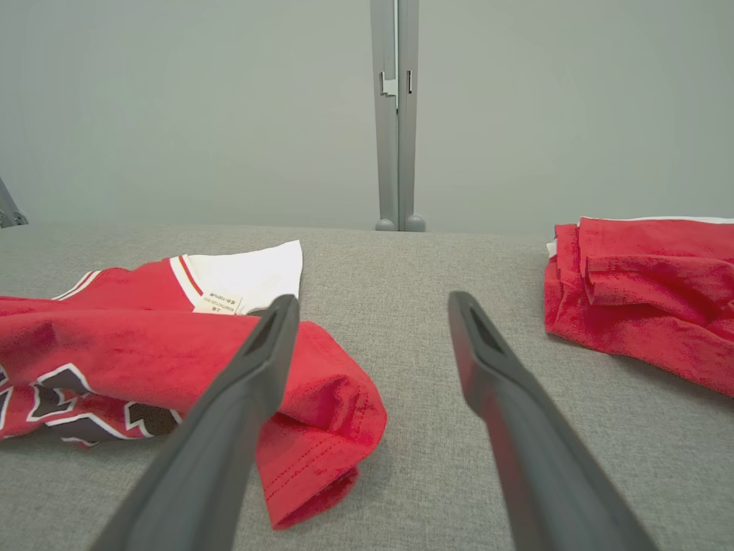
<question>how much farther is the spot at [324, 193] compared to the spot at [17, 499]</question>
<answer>About 54.3 cm.</answer>
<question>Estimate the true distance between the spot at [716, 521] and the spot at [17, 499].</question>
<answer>About 35.5 cm.</answer>
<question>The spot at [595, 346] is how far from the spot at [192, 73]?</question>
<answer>About 72.9 cm.</answer>
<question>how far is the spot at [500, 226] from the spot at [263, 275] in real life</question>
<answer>About 52.4 cm.</answer>
